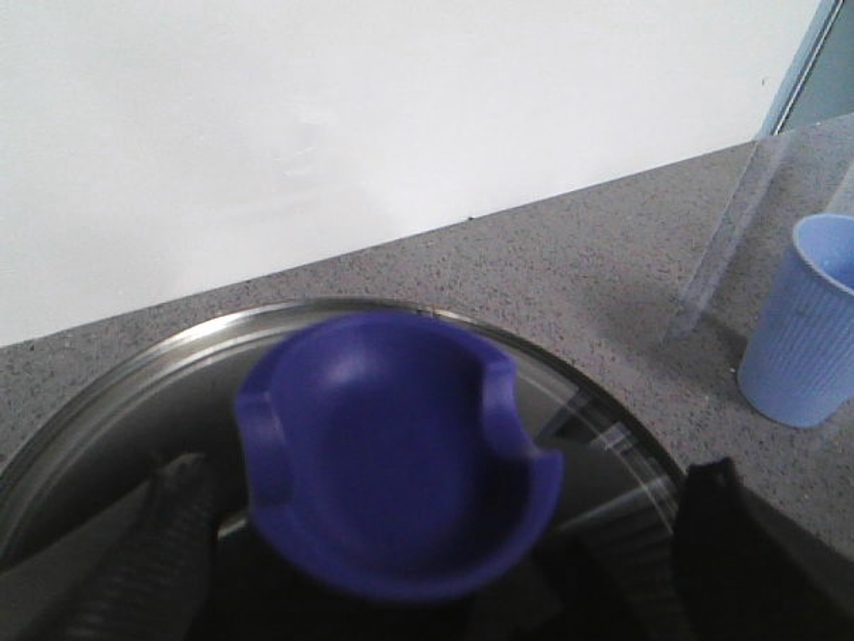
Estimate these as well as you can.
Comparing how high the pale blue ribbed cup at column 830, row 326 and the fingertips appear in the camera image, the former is higher.
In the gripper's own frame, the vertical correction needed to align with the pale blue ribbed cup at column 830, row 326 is 60 mm down.
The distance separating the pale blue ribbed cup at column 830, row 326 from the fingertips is 307 mm.
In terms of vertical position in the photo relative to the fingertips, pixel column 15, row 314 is further up.
